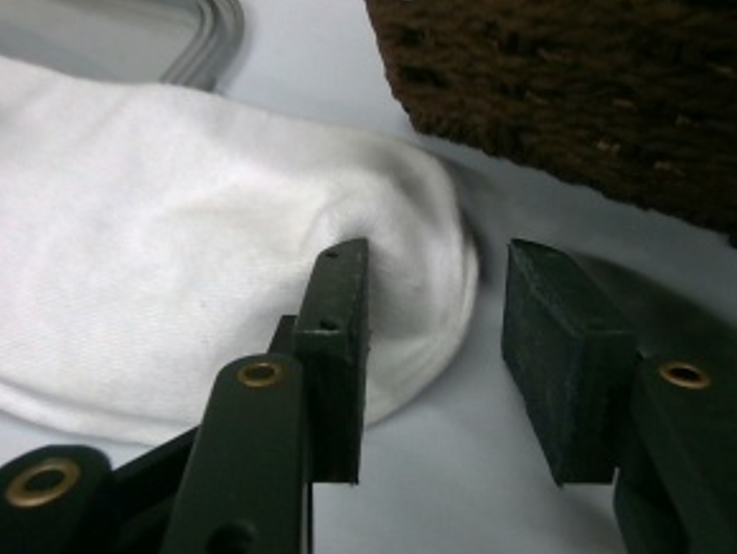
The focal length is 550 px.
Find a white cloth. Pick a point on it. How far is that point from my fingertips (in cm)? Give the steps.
Where the fingertips would meet: at (433, 281), depth: about 11.2 cm
White cloth: at (87, 255), depth: about 11.0 cm
Ahead = object depth - fingertip depth = 11.0 - 11.2 = -0.2 cm
Right of the fingertips: about -6.9 cm
Down from the fingertips: about -0.5 cm
Distance = sqrt(ahead^2 + right^2 + down^2) = sqrt((-0.2)^2 + (-6.9)^2 + (-0.5)^2) = 6.9 cm
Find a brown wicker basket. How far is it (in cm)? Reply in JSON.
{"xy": [692, 74], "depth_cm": 8.8}
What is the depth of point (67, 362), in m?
0.10
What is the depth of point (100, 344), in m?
0.10
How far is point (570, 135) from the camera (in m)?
0.11
